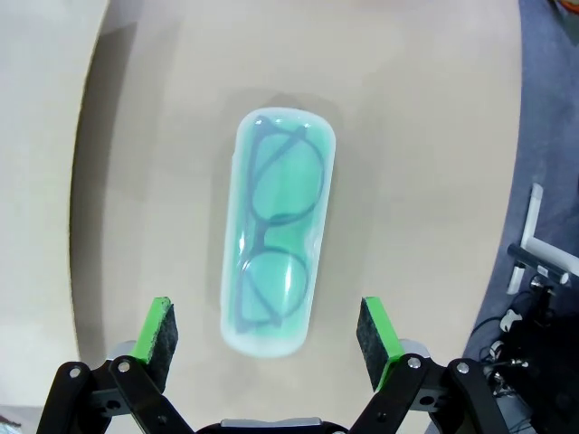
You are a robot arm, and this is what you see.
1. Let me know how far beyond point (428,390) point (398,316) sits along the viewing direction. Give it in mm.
159
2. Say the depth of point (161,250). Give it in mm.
225
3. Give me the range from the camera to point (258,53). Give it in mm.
199
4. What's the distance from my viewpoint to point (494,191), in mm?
223
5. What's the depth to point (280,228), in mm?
204
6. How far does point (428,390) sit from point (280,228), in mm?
138
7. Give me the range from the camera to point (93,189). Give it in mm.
213
